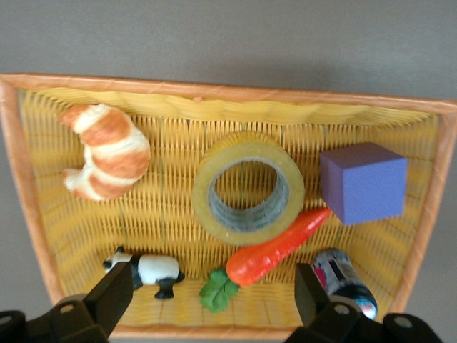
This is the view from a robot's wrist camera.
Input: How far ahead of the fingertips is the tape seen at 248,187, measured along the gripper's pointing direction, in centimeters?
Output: Approx. 16.7 centimeters.
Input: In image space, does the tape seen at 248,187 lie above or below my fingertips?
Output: The tape seen at 248,187 appears above the fingertips in the photo.
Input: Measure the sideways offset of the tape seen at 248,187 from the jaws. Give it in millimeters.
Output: About 31 millimeters to the right.
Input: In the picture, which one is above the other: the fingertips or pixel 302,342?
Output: The fingertips appear above pixel 302,342 in the picture.
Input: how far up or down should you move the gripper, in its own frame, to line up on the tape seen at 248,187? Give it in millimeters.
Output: You'd move 32 millimeters up.
